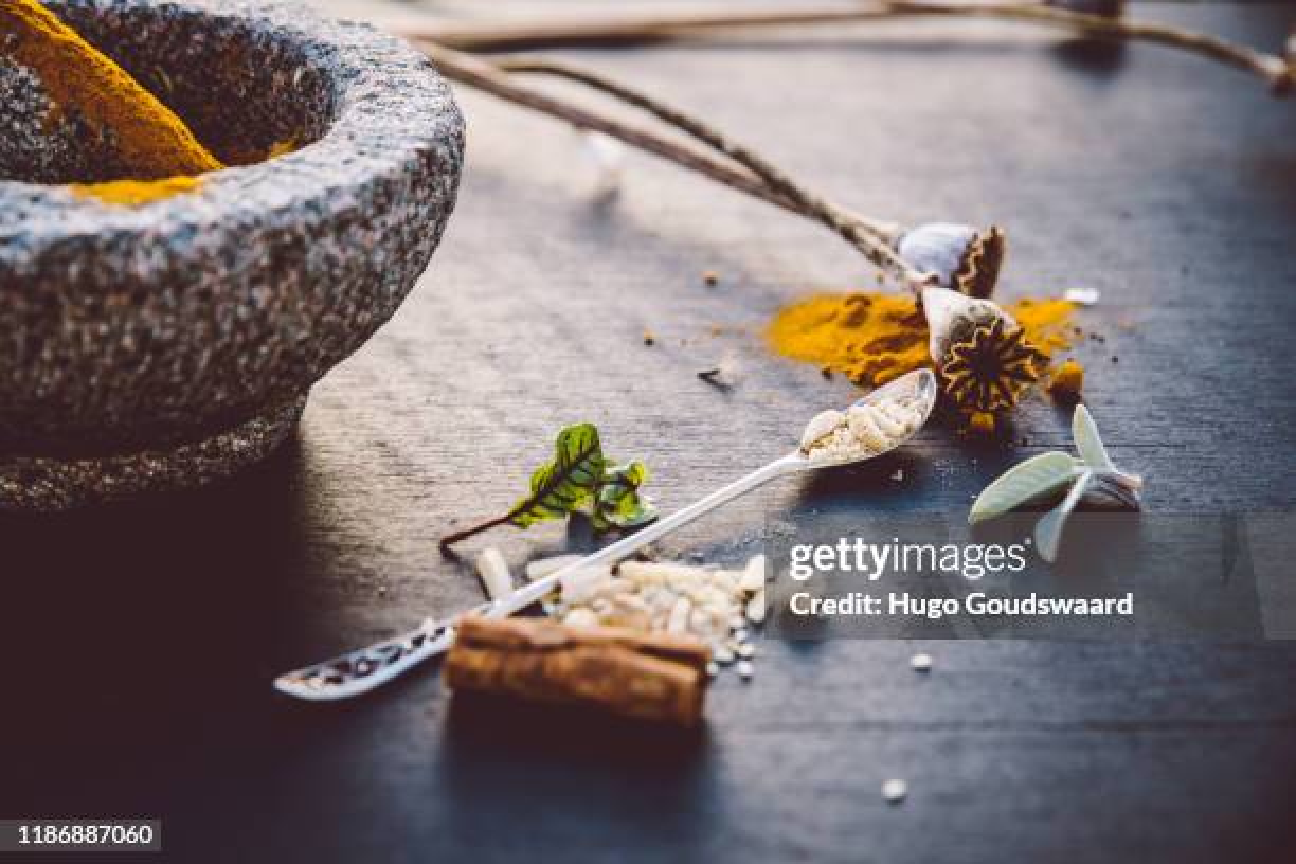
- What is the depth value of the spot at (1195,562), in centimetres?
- The camera is 38.5 cm from the spot at (1195,562).
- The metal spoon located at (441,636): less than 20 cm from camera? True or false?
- false
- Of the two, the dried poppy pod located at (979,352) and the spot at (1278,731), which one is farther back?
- The dried poppy pod located at (979,352) lies farther out.
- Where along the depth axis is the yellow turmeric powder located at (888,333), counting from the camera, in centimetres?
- Approximately 45.1 cm.
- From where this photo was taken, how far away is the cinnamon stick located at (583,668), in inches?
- Estimated at 13.7 in.
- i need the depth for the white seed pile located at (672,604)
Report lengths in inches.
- 14.5 in.
